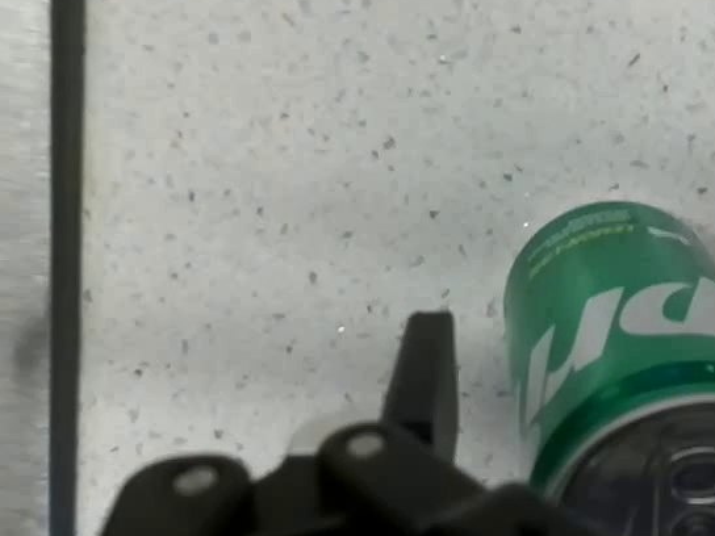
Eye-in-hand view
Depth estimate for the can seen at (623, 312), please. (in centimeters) 17.6 centimeters
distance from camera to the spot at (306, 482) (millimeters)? 119 millimeters
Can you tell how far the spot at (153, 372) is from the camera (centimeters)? 26.3 centimeters
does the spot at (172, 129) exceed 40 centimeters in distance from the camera no
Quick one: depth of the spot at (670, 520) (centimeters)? 15.8 centimeters
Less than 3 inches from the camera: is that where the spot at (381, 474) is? no
